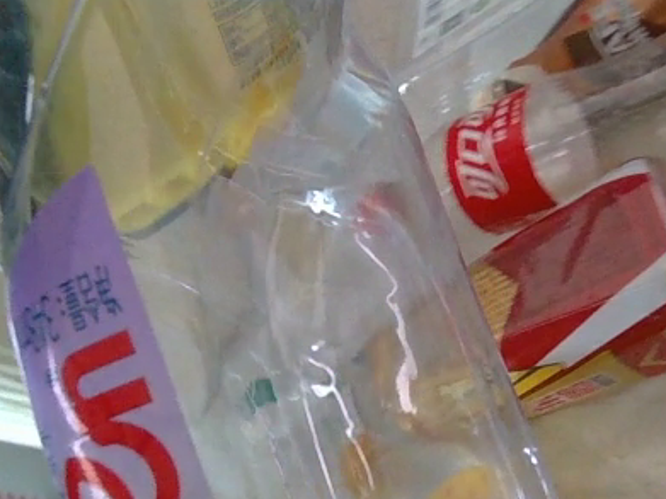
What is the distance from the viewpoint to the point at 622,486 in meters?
0.24

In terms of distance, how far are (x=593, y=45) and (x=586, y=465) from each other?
183 millimetres

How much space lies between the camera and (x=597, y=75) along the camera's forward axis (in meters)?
0.28

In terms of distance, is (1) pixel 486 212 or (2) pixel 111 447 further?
(1) pixel 486 212

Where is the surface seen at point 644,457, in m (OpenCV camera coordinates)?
(0.118, 0.079, 0.238)

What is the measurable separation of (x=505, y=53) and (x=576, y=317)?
196 mm

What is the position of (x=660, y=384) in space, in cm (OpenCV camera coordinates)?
(12.8, 5.2, 24.7)

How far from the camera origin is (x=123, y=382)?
2.42 inches

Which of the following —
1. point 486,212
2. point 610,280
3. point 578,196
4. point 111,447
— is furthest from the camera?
point 486,212

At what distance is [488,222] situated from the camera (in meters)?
0.32

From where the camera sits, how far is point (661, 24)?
272mm

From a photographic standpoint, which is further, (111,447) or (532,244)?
(532,244)

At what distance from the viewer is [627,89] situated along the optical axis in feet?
0.86

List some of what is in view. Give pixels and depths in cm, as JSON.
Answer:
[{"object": "red-labelled bottle", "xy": [496, 159], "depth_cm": 29.5}, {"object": "red-and-yellow label", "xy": [607, 286], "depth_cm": 21.2}, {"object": "purple label", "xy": [130, 465], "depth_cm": 6.0}]

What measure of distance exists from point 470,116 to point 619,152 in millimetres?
74

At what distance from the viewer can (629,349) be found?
8.54 inches

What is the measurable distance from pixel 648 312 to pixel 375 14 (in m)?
0.46

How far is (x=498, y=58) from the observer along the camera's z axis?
14.60 inches
